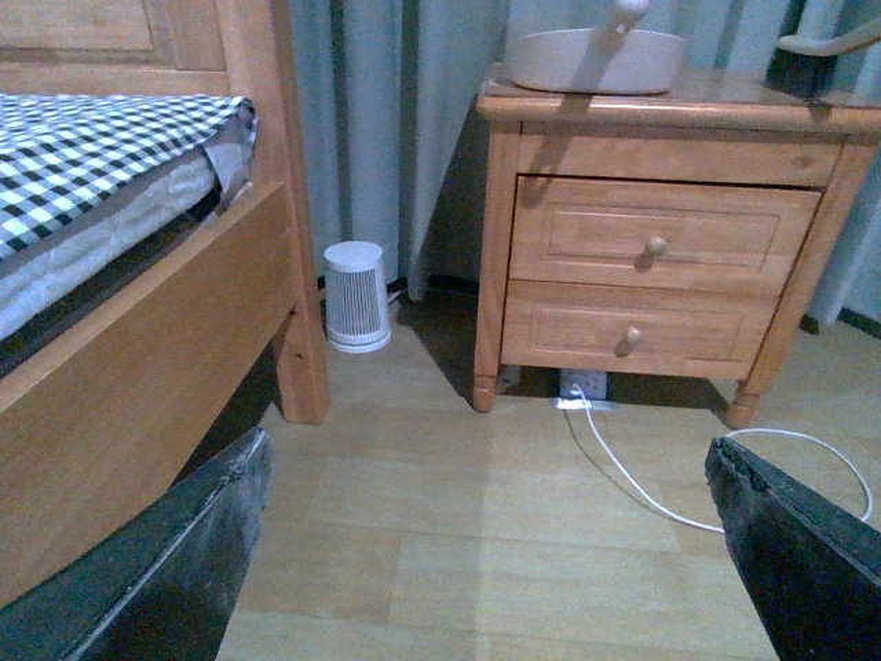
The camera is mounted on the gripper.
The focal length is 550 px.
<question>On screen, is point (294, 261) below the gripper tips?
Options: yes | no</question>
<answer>no</answer>
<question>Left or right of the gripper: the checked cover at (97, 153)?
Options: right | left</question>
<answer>left</answer>
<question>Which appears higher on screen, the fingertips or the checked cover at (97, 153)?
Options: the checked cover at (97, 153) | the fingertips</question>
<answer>the checked cover at (97, 153)</answer>
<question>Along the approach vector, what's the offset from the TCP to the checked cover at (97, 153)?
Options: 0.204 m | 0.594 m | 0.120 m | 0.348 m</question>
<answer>0.348 m</answer>
